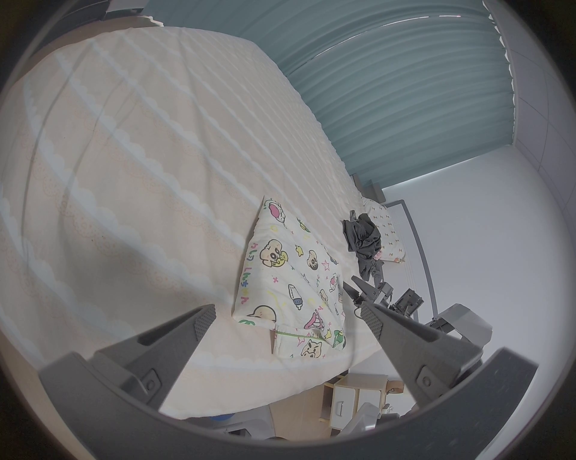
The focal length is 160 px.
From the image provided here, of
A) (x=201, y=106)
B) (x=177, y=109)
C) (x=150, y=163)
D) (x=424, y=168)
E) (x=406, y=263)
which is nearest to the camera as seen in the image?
(x=150, y=163)

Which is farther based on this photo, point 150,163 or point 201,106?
point 201,106

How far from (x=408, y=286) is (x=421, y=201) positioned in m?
0.98

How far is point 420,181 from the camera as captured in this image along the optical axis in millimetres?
1496

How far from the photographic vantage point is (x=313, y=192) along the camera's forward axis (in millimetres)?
493

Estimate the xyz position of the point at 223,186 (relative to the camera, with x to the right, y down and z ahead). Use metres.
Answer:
(-0.093, -0.065, 0.214)

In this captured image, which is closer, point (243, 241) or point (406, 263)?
point (243, 241)

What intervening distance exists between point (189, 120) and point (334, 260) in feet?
1.31

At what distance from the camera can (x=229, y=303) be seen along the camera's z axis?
0.555 ft

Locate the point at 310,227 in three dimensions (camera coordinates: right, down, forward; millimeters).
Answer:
(63, -6, 400)

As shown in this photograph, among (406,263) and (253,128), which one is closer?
(253,128)

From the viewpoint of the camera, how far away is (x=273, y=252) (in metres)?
0.21

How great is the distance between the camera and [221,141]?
230 mm

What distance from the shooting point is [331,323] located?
0.26 m

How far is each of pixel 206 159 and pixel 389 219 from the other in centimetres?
177.1

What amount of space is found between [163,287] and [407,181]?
7.820 ft

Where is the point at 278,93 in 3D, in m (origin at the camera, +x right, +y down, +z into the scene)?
(-0.037, -0.608, 0.551)

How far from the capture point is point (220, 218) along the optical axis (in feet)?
0.65

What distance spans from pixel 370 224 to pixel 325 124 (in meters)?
1.11

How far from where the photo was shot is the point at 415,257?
117.8cm

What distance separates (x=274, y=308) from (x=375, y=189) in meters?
2.04

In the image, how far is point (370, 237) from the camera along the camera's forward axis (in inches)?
26.99

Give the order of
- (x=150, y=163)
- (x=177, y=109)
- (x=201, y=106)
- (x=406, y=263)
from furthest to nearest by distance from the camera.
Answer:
(x=406, y=263) → (x=201, y=106) → (x=177, y=109) → (x=150, y=163)
